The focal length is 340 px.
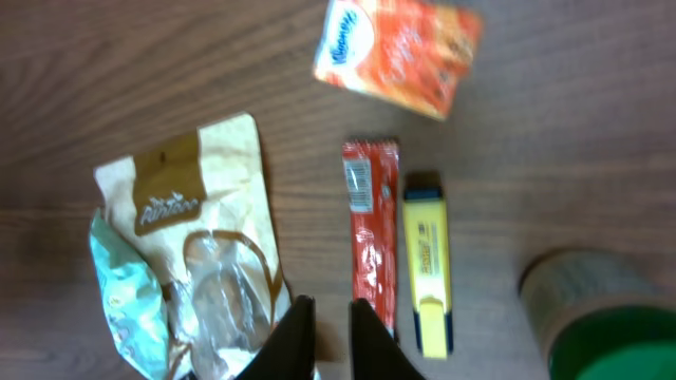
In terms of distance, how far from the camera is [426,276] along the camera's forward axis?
214 mm

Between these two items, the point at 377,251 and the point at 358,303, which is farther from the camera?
the point at 377,251

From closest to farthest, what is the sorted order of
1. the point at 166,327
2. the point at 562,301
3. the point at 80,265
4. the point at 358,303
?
the point at 358,303
the point at 562,301
the point at 166,327
the point at 80,265

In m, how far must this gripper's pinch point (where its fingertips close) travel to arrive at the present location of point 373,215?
0.12

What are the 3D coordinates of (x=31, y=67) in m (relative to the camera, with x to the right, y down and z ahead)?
(-0.245, -0.098, 0.274)

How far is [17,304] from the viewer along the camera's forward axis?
14.37 inches

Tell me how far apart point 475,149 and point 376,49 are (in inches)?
3.20

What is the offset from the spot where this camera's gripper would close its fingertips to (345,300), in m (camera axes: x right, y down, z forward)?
(0.008, 0.047, 0.156)

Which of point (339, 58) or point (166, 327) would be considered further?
point (166, 327)

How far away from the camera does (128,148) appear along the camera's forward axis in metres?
0.27

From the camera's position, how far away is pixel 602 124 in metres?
0.18

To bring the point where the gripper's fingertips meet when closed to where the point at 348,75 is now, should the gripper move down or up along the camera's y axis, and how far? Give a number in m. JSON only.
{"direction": "up", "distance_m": 0.095}

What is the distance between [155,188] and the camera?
0.829 ft

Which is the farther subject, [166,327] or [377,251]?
[166,327]

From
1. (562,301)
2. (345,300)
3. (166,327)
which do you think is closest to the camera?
(562,301)

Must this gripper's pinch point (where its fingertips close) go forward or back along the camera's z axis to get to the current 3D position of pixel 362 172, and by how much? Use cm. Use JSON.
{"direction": "forward", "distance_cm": 11.5}

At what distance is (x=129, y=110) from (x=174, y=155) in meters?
0.05

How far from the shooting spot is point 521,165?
0.638ft

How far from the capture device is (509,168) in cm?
19.7

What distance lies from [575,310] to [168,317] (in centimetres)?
28.1

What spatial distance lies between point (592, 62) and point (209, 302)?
279 mm

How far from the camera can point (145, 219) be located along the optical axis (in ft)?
0.83

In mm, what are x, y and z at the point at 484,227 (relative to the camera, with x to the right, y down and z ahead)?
(92, 24, 209)

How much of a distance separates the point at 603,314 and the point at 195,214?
233 mm

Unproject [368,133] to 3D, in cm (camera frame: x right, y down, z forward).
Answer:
(2.1, -3.4, 21.4)

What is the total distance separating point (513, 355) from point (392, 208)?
13.0 centimetres

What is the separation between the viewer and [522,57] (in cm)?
18.1
